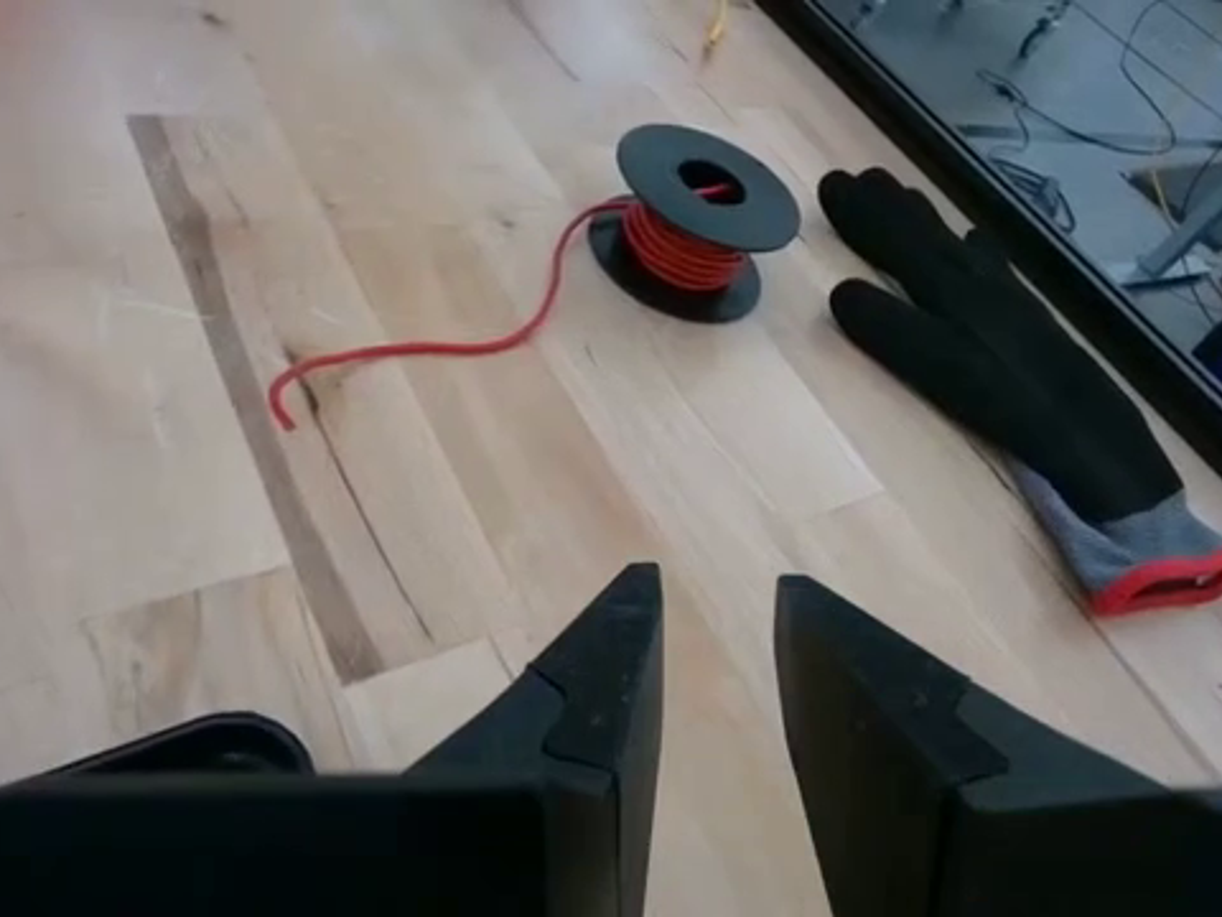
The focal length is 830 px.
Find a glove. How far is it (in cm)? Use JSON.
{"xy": [978, 345], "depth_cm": 30.9}
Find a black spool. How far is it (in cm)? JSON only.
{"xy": [678, 161], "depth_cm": 28.4}
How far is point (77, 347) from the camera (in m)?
0.20
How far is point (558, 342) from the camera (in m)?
0.26
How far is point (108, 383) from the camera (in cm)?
19.3
